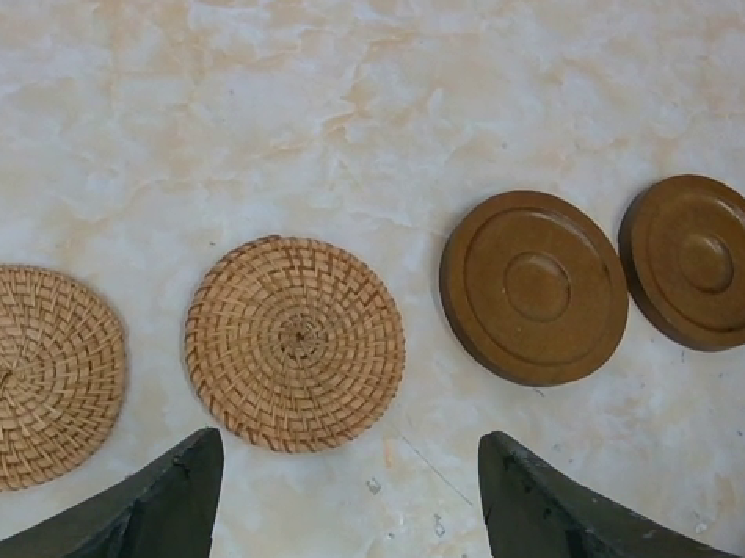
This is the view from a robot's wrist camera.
Query: In this image, which is closer: the wooden coaster at (700, 254) or the brown coaster at (2, 372)? Tell me briefly.
Result: The brown coaster.
Query: how wide the woven coaster at (295, 340) is (cm)? Tell me briefly.
Result: Looks like 10.6 cm.
